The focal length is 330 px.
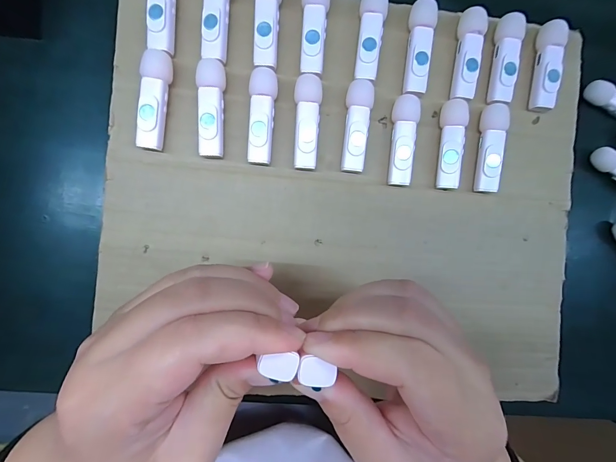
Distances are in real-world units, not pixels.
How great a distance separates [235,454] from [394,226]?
192 millimetres

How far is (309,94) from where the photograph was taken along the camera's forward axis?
0.226m

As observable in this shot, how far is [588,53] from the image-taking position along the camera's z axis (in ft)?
1.075

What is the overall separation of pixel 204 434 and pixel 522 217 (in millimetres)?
263

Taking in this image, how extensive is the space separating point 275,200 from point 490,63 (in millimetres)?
196

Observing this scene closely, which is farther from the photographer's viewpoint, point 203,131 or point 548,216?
point 548,216

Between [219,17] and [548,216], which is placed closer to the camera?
[219,17]

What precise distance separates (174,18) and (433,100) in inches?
7.61

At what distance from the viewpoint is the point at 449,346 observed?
13.3 cm

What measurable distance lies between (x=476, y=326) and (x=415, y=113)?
6.57 inches

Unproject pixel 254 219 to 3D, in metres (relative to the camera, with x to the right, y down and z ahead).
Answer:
(-0.039, -0.009, 0.238)

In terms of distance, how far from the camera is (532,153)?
0.259 m

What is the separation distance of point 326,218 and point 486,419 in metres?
0.154

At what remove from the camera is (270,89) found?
22.5 cm

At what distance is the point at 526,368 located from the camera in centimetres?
25.8

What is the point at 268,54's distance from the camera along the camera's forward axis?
225mm

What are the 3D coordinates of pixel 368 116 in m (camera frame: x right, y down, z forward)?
(0.042, -0.081, 0.231)

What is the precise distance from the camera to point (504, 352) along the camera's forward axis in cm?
25.5

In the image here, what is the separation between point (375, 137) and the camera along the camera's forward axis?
24.7 centimetres

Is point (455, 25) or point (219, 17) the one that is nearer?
point (219, 17)

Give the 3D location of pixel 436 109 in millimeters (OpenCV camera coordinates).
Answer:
(98, -93, 250)
